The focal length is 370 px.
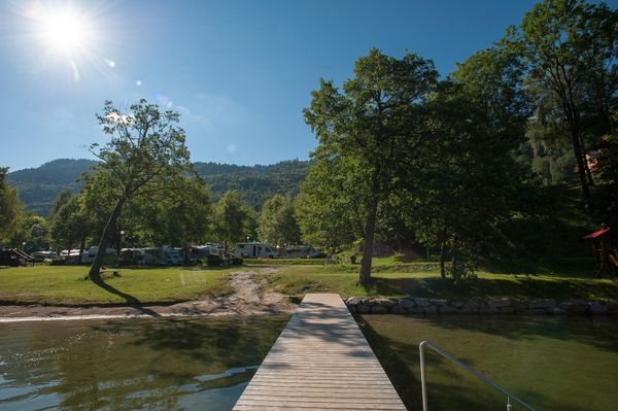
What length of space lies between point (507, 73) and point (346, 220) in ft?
60.9

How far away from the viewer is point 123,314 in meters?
18.2

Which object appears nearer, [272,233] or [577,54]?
[577,54]

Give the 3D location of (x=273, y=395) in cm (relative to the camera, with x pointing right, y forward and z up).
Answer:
(-60, 627, -317)

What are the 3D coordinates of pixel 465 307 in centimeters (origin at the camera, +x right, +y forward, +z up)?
(828, 1984, -541)

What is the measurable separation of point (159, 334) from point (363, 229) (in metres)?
13.1

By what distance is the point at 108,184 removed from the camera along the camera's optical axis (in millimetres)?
26750

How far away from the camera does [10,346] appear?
12.2m

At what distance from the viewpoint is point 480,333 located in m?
14.8

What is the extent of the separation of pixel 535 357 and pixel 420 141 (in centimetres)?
1386

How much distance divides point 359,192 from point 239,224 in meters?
44.2

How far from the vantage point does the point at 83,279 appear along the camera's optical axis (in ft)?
82.4

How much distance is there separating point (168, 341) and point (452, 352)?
31.1ft

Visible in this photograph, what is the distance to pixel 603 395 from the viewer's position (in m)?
8.25

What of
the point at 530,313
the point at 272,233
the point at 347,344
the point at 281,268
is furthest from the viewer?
the point at 272,233

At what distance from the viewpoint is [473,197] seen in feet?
66.0

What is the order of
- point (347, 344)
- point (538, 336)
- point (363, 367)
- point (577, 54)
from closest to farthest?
point (363, 367)
point (347, 344)
point (538, 336)
point (577, 54)

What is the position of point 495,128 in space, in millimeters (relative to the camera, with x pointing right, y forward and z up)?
(13915, 27844, 5750)

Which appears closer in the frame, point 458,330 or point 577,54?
point 458,330

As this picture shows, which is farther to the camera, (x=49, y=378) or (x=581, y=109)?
(x=581, y=109)

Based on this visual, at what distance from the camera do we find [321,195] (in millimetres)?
23156

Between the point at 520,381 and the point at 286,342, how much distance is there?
5.89 m

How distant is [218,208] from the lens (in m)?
63.0
